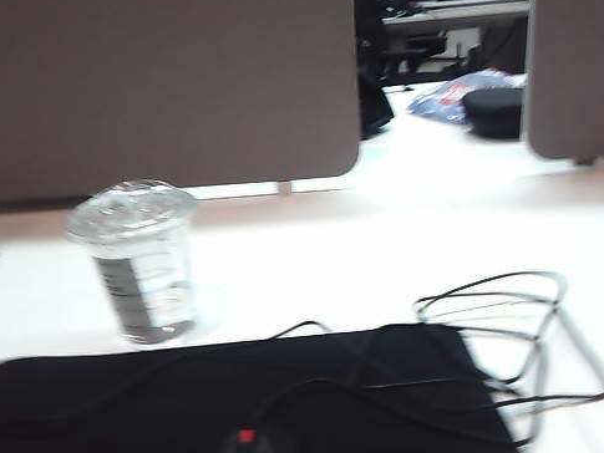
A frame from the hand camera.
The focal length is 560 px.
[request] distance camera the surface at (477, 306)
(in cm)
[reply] 46.2 cm
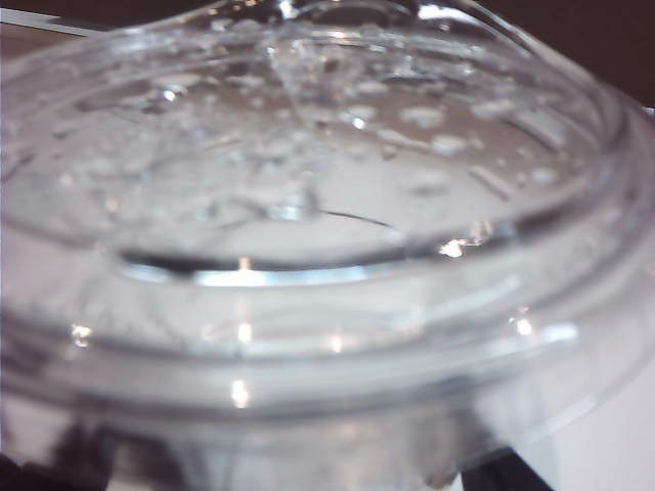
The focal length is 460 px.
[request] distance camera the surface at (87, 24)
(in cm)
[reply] 52.3 cm
